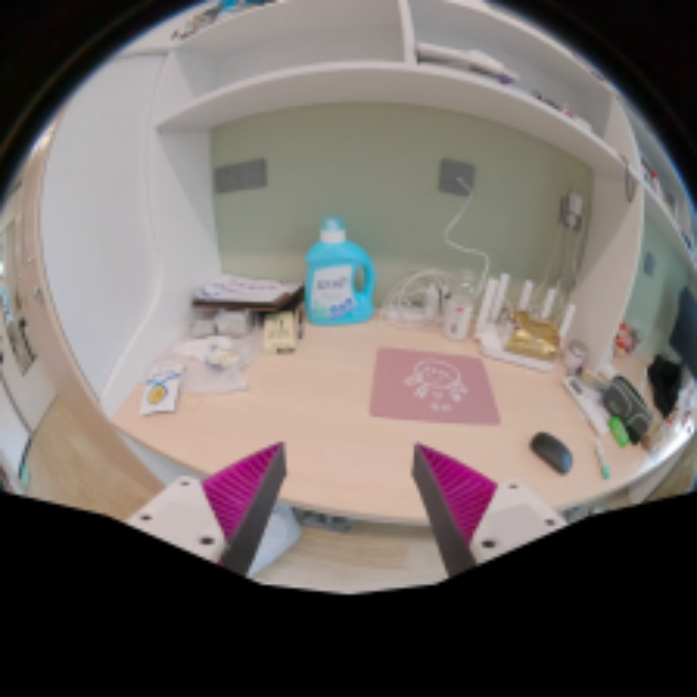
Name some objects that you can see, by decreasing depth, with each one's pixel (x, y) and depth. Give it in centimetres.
1. white coiled cable: [406, 306]; 76.9 cm
2. blue detergent bottle: [331, 297]; 67.3 cm
3. beige small box: [278, 328]; 65.6 cm
4. white wifi router: [493, 343]; 61.5 cm
5. clear plastic bottle: [462, 303]; 61.1 cm
6. gold pouch: [536, 340]; 55.3 cm
7. pink mouse pad: [409, 384]; 54.9 cm
8. clear plastic bag: [197, 378]; 52.8 cm
9. white snack packet: [163, 384]; 49.3 cm
10. black computer mouse: [549, 449]; 36.7 cm

